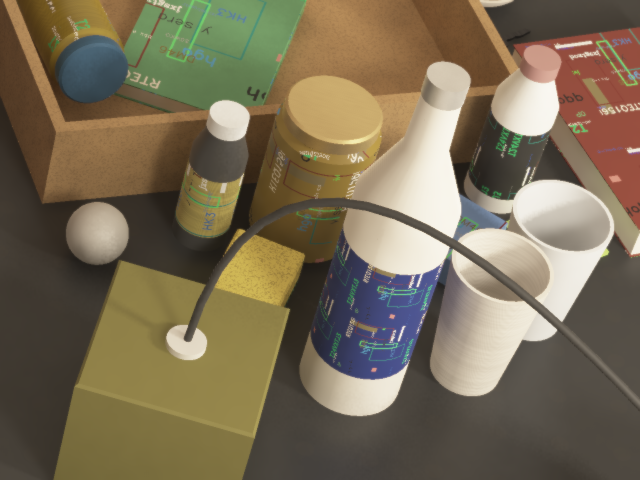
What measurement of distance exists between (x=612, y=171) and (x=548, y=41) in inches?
6.25

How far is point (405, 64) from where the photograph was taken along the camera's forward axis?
222.3 cm

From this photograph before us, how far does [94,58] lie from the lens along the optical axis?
6.700 feet

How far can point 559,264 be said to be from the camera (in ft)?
6.404

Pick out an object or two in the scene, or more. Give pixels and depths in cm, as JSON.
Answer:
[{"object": "bottle", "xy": [388, 260], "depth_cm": 181.9}]

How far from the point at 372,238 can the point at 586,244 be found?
257 mm

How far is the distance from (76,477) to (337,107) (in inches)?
13.92

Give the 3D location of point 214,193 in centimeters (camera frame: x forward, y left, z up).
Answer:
(197.4, 7.9, 3.5)

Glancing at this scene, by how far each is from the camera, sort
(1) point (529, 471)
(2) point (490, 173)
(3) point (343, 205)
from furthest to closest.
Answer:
(2) point (490, 173)
(1) point (529, 471)
(3) point (343, 205)

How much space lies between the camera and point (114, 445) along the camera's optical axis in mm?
1785

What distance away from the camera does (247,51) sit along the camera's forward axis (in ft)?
7.107

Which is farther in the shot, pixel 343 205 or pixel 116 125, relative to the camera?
pixel 116 125

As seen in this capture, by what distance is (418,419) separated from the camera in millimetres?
1941

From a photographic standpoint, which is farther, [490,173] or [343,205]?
[490,173]

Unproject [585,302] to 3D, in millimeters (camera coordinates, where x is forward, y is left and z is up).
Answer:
(2068, -208, -49)

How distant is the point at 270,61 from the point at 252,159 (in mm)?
132

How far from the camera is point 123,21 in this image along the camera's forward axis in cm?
218.4

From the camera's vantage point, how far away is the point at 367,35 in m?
2.239
